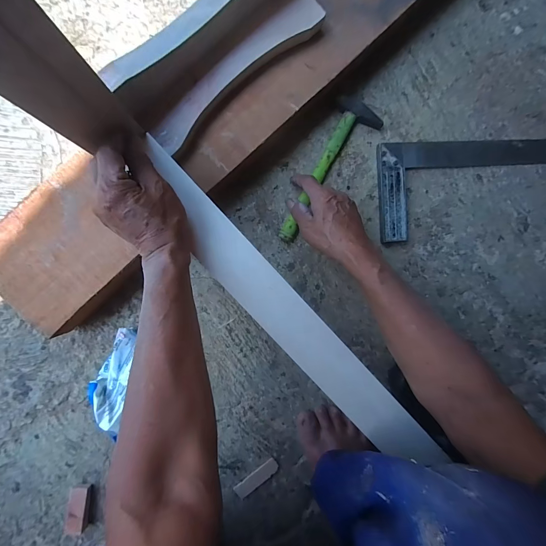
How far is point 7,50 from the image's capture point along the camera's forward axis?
178mm

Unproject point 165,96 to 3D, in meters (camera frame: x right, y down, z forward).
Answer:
(-0.129, -0.212, 0.360)

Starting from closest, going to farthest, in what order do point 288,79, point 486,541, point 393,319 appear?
point 486,541 < point 393,319 < point 288,79

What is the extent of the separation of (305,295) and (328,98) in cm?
31.2

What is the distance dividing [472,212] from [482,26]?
0.298 meters

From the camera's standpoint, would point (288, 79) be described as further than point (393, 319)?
Yes

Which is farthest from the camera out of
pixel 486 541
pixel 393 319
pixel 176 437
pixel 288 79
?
pixel 288 79

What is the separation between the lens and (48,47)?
0.194m

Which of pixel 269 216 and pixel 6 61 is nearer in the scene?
pixel 6 61

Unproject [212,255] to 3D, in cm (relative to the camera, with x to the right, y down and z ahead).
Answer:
(-7.3, -2.1, 36.0)

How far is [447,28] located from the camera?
47.8 centimetres

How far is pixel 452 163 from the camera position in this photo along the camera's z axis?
1.589ft

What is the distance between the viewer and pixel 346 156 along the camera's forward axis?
0.478 meters

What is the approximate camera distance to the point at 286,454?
49.3 centimetres

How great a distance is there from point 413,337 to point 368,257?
0.107 m

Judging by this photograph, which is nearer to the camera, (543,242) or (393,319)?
(393,319)

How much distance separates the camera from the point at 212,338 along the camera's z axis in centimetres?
47.8

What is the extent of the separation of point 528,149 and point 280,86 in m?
0.428

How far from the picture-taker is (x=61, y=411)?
1.527 feet

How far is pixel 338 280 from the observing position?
1.597ft

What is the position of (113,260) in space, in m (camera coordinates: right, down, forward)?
(-0.211, -0.016, 0.395)

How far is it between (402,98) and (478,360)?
40.6cm

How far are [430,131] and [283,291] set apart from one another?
1.219 ft
